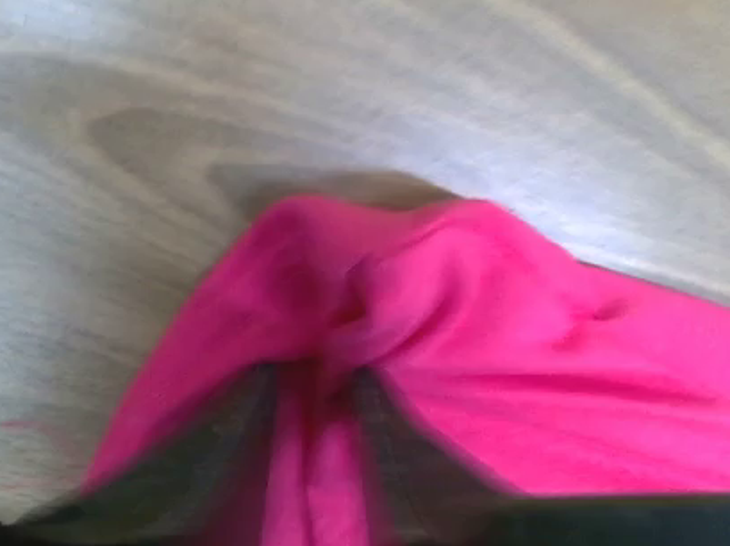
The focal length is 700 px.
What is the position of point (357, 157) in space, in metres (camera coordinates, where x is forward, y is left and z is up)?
(0.148, 0.002, 0.024)

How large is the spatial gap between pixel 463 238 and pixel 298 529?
0.08m

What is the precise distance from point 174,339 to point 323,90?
0.06 meters

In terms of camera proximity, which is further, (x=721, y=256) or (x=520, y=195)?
(x=721, y=256)

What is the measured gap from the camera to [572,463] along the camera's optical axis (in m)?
0.17

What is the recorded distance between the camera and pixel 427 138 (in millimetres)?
151

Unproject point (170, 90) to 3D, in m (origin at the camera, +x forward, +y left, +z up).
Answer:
(0.134, 0.037, 0.035)

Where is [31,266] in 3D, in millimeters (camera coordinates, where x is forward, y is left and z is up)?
(134, 65, 1)

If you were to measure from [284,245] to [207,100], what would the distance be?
0.105 ft

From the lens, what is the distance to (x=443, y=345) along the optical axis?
154 mm

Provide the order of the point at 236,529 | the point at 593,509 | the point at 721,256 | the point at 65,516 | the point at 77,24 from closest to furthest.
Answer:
the point at 593,509 < the point at 65,516 < the point at 236,529 < the point at 77,24 < the point at 721,256

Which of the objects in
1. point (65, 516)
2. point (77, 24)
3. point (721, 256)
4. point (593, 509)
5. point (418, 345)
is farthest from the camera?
point (721, 256)

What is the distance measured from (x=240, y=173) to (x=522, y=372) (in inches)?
3.10

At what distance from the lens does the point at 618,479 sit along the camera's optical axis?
7.09 inches

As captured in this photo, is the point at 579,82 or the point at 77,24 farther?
the point at 579,82

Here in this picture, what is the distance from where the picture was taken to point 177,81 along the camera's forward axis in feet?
0.44

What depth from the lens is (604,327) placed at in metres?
0.17

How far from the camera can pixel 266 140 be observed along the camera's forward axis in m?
0.14

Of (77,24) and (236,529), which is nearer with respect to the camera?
(236,529)

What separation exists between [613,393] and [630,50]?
0.266 feet

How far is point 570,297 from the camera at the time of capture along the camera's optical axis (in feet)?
0.54

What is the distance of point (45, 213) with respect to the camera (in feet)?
0.43

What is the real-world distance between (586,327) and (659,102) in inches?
2.17
